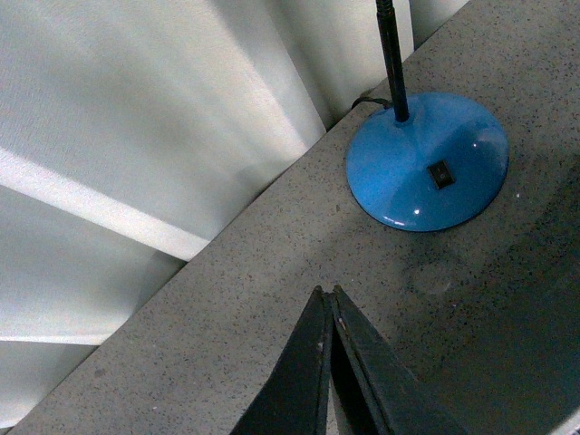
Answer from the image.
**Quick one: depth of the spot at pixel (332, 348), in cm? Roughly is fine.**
8

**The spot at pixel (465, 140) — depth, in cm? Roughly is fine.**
31

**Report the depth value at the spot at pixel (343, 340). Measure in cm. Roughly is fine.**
8

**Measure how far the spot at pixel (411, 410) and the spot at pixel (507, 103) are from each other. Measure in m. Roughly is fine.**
0.36

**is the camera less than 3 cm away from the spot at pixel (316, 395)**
No

